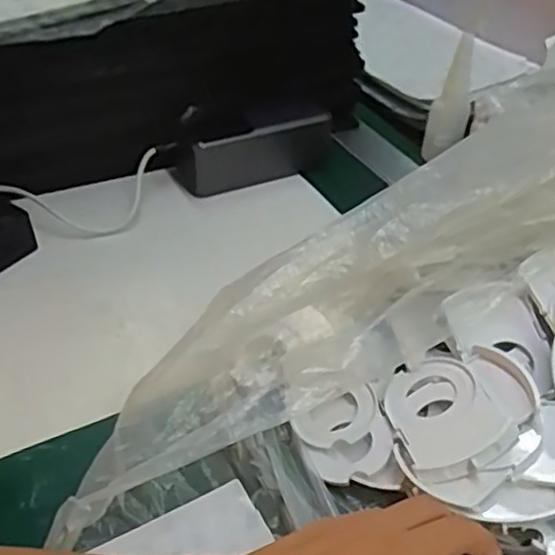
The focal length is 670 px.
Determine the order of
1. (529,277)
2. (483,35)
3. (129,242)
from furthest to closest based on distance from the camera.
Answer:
(483,35), (129,242), (529,277)

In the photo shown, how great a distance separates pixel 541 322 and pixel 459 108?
28.1 cm

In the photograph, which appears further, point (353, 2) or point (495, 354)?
point (353, 2)

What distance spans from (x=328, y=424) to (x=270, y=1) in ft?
1.180

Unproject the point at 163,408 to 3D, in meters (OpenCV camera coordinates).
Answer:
(-0.066, 0.076, 0.378)

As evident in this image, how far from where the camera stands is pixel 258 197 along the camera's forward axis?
615mm

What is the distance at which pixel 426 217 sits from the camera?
404 millimetres

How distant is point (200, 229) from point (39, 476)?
0.857 feet

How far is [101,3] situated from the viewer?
0.541 m

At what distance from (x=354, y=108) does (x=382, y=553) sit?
52.0 cm

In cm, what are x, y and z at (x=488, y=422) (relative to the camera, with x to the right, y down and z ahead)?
(11.4, 7.9, 35.6)

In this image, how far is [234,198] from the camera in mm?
609

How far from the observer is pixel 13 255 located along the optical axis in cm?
51.7

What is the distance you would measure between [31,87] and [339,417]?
0.346m

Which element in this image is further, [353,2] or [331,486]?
[353,2]

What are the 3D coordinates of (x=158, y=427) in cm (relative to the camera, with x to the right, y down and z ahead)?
(-6.8, 8.7, 37.6)

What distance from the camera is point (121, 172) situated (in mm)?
625

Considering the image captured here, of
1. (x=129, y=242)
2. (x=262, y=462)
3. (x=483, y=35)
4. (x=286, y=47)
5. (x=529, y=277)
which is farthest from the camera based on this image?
(x=483, y=35)

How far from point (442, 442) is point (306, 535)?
0.110 metres

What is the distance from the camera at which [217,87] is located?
2.025 ft

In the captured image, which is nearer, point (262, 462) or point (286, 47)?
point (262, 462)

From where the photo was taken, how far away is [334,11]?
0.628 metres

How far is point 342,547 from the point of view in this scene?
0.278 m
